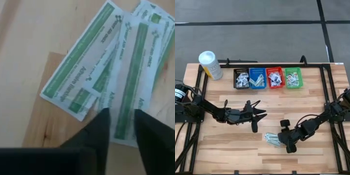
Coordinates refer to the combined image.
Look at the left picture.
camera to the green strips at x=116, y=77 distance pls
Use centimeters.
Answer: 9.0 cm
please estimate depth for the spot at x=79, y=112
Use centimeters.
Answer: 8.7 cm
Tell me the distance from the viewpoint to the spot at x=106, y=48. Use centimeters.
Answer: 9.2 cm
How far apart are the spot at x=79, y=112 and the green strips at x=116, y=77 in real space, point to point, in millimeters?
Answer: 29 mm
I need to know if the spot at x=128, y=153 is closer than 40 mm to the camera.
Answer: No
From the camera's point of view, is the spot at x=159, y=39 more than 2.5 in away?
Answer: Yes
